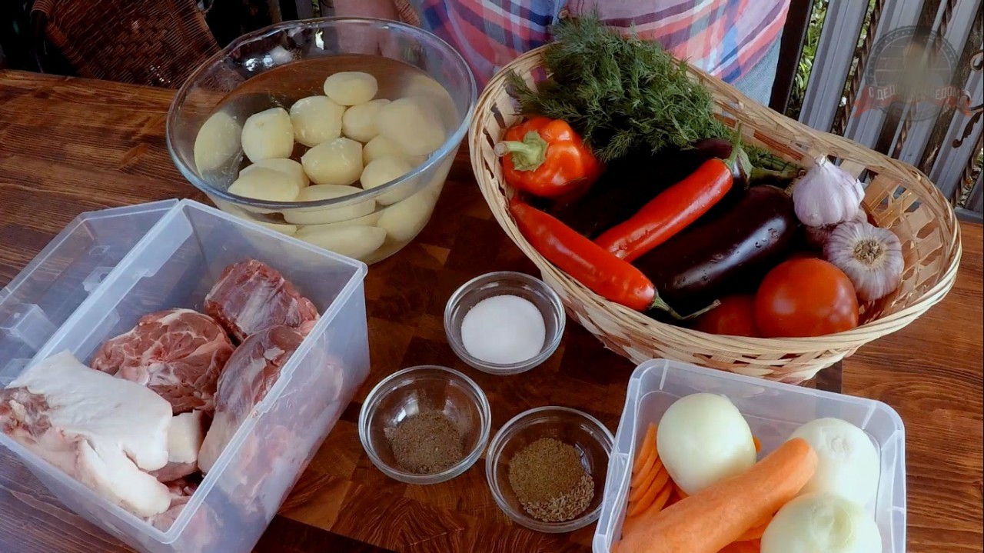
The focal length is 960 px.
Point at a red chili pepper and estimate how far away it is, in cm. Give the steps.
Pixel: (590, 261)
Endpoints: (509, 208), (688, 318)
Apparent size = √((688 - 509)² + (318 - 208)²) = 210 px
Physical size ≈ 16.4 cm
Distance = focal length × physical size / apparent size = 960 × 16.4 / 210 = 75.0 cm
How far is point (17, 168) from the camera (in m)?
0.94
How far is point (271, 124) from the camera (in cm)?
84.0
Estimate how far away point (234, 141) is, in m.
0.86
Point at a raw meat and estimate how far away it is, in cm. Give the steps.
Pixel: (246, 384)
Endpoints: (197, 464), (283, 326)
Apparent size = √((283 - 197)² + (464 - 326)²) = 163 px
Physical size ≈ 10.9 cm
Distance = focal length × physical size / apparent size = 960 × 10.9 / 163 = 64.2 cm
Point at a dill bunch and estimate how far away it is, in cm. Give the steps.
Pixel: (618, 91)
Endpoints: (512, 74), (730, 133)
Apparent size = √((730 - 512)² + (133 - 74)²) = 226 px
Physical size ≈ 19.4 cm
Distance = focal length × physical size / apparent size = 960 × 19.4 / 226 = 82.4 cm
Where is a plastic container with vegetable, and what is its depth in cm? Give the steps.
Pixel: (772, 434)
Endpoints: (616, 440), (902, 464)
Apparent size = √((902 - 616)² + (464 - 440)²) = 287 px
Physical size ≈ 20.0 cm
Distance = focal length × physical size / apparent size = 960 × 20.0 / 287 = 66.9 cm
